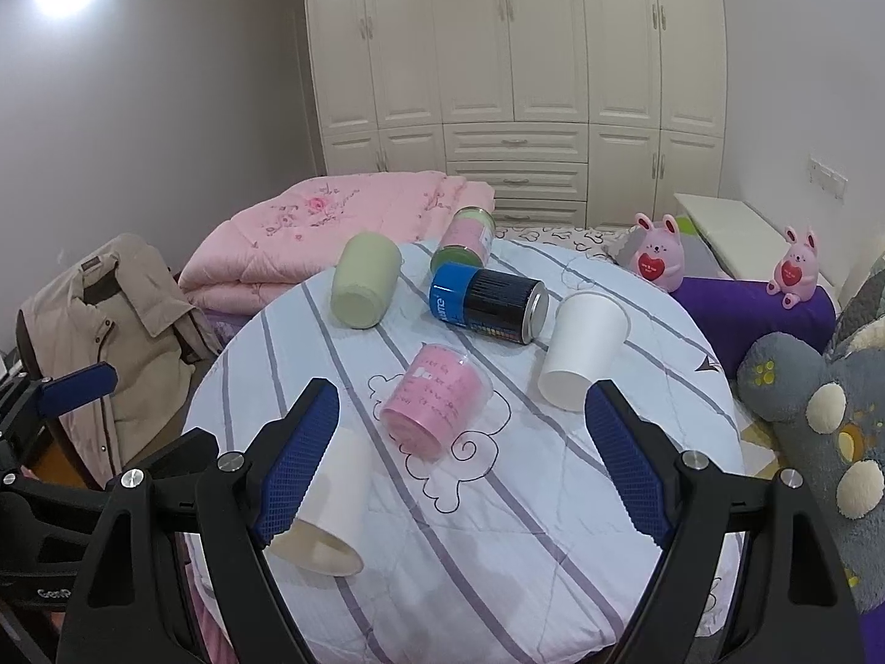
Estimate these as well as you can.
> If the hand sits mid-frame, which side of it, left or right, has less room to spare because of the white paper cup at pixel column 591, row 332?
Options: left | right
right
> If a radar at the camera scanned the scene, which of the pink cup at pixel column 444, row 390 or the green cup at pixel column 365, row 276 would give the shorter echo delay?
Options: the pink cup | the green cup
the pink cup
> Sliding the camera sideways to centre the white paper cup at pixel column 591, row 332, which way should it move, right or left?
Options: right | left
right
